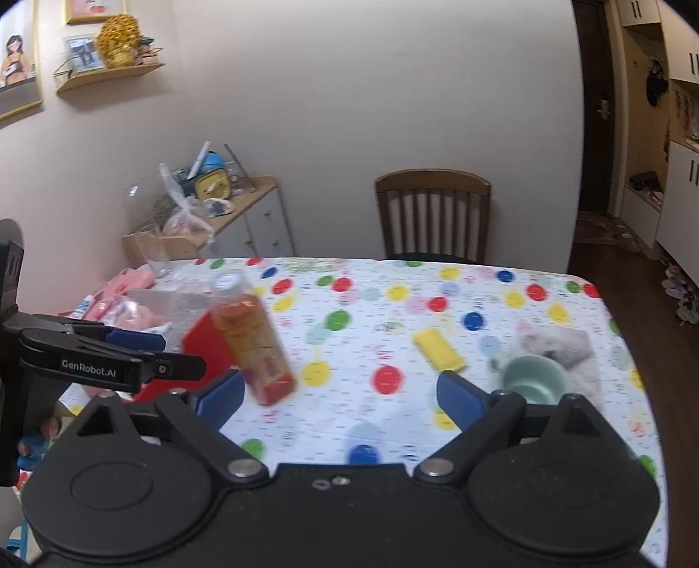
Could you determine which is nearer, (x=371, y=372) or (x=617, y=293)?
(x=371, y=372)

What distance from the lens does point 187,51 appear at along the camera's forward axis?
3.325ft

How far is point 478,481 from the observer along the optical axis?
0.163 feet

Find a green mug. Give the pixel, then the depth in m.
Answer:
[531,380], 0.333 m

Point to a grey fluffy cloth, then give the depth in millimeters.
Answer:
(555, 345), 343 millimeters

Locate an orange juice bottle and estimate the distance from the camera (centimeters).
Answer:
[251, 341], 36.6 centimeters

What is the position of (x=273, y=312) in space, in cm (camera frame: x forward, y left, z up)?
(60.6, 13.2, -2.5)

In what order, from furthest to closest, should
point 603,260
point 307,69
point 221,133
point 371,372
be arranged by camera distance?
point 603,260 > point 221,133 > point 307,69 > point 371,372

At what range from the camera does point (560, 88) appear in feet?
2.639

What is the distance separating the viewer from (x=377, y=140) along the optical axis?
1140 millimetres

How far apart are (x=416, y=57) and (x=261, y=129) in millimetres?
690

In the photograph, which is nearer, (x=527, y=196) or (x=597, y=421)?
(x=597, y=421)

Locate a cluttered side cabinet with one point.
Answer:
(210,219)

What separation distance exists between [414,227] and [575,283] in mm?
839

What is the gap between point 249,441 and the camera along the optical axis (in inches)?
15.01

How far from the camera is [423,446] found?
0.342m

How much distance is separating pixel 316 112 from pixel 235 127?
1.234 feet

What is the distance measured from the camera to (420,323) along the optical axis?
518mm

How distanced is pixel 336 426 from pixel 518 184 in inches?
45.46

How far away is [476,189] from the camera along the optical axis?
1.059 m

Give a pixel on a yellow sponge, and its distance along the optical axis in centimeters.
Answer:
[438,350], 44.3 centimeters

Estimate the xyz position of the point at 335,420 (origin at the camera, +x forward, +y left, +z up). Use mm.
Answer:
(393, 10, -155)
